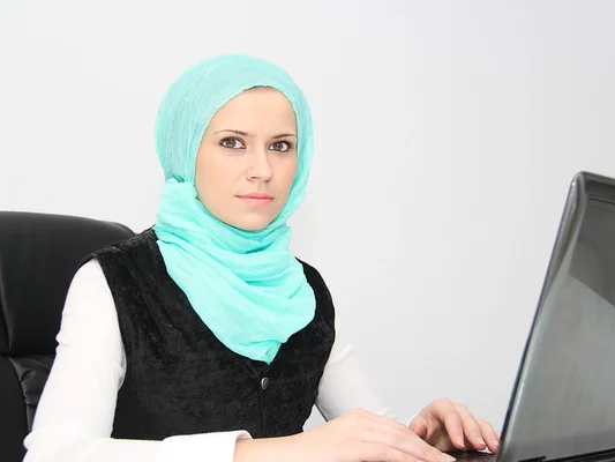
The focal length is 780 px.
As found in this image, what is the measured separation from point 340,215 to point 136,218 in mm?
549

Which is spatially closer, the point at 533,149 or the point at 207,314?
the point at 207,314

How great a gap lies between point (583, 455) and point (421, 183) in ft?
5.01

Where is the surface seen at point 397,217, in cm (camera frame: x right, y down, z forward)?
(25, -4, 214)

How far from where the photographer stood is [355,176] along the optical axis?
6.79 feet

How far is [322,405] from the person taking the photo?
55.0 inches

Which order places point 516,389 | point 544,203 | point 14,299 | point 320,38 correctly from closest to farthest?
1. point 516,389
2. point 14,299
3. point 320,38
4. point 544,203

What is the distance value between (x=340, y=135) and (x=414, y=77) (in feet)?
1.00

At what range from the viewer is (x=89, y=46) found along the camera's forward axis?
1699 mm

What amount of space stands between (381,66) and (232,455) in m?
1.50

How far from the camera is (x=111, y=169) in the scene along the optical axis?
5.70 ft

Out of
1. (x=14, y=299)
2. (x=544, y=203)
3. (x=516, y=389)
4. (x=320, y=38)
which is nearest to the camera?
(x=516, y=389)

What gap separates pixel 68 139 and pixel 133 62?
0.76 ft

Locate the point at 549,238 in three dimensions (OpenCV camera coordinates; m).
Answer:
(0.75, 0.02, 2.40)

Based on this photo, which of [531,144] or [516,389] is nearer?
[516,389]

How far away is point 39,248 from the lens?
123 cm

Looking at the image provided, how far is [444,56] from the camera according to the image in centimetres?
223

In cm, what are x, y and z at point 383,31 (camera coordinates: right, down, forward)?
(21, -55, 213)

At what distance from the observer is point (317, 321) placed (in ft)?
4.42

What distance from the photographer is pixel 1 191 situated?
1614mm

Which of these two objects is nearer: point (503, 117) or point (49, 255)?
point (49, 255)

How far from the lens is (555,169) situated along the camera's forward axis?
2.40 meters

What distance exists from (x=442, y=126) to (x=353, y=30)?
377 millimetres
